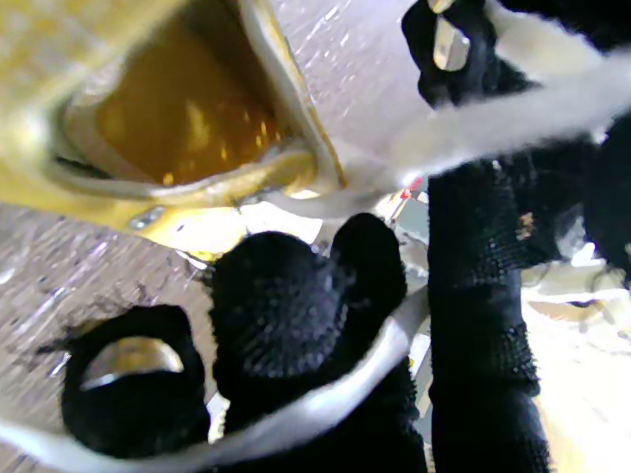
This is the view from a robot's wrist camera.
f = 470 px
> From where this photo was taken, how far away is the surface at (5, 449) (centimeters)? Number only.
19.0
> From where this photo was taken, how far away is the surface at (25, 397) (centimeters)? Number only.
18.4
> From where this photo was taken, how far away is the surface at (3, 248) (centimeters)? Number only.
13.8
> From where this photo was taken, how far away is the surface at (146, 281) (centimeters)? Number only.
22.4
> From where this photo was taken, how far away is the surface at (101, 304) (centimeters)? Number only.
19.9
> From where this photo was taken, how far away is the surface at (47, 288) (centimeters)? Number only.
16.3
